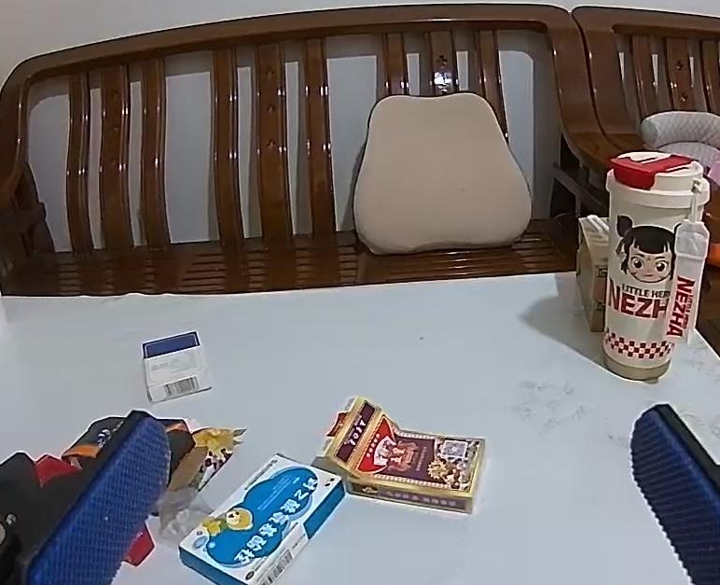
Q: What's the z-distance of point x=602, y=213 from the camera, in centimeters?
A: About 122.6 cm.
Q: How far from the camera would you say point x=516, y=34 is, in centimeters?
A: Somewhere near 141.9 cm.
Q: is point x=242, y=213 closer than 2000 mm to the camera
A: Yes.
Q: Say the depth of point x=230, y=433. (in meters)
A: The depth is 0.438 m.
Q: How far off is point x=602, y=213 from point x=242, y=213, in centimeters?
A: My estimate is 92.1 cm.
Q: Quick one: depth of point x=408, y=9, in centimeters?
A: Roughly 140.2 cm from the viewpoint.
